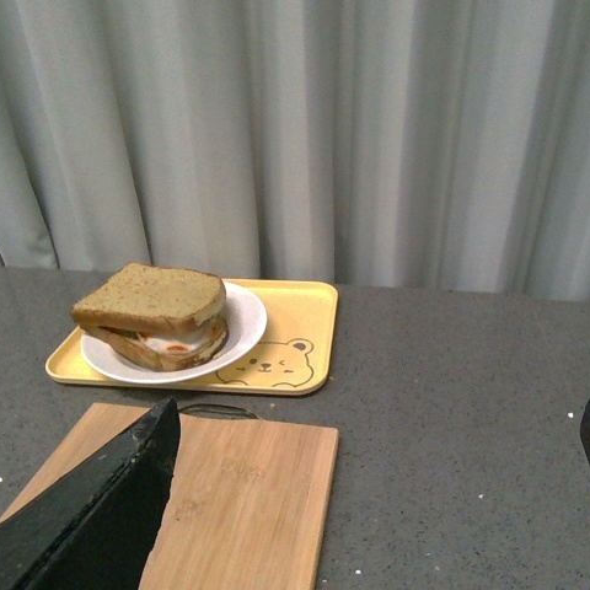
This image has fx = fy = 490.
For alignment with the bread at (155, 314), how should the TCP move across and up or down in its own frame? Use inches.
7.2 inches left, then 7.3 inches down.

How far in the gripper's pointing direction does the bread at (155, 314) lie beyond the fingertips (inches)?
13.3 inches.

